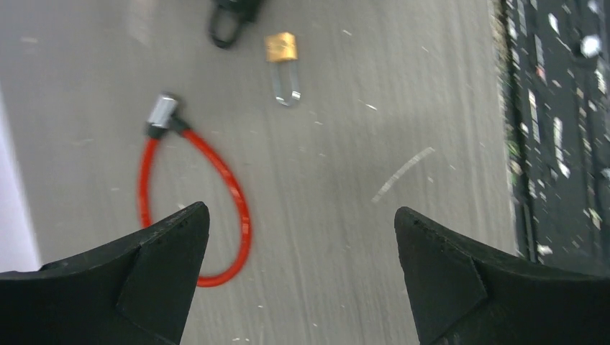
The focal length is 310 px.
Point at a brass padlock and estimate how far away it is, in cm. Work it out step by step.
Location: (280, 42)
Edges: (280, 33), (286, 105)
Apparent size = √((286 - 280)² + (105 - 33)²) = 72 px
Actual size ≈ 7.4 cm
Depth = focal length · actual size / apparent size = 310 · 7.4 / 72 = 31.9 cm
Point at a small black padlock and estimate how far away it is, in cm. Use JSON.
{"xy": [244, 16], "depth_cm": 32.4}
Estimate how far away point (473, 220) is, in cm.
29.9
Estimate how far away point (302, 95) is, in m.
0.336
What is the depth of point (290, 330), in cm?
38.3
